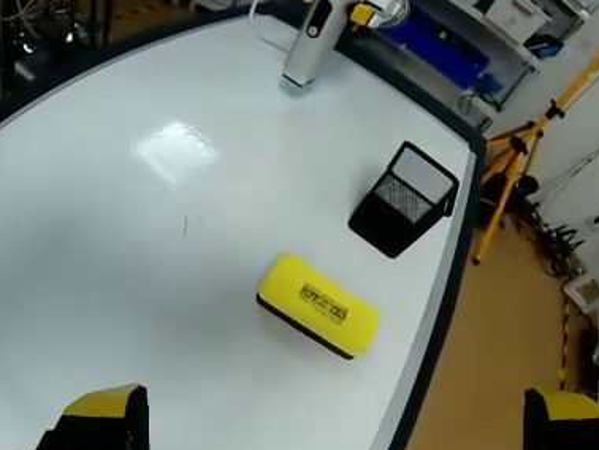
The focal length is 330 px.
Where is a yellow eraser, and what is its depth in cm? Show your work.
Location: (305, 297)
Edge pixels: (267, 273), (370, 342)
Apparent size = √((370 − 267)² + (342 − 273)²) = 124 px
Physical size ≈ 11.3 cm
Depth = focal length × physical size / apparent size = 330 × 11.3 / 124 = 30.1 cm
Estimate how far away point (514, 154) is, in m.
1.59
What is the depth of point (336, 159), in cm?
44.4
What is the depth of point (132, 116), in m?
0.34
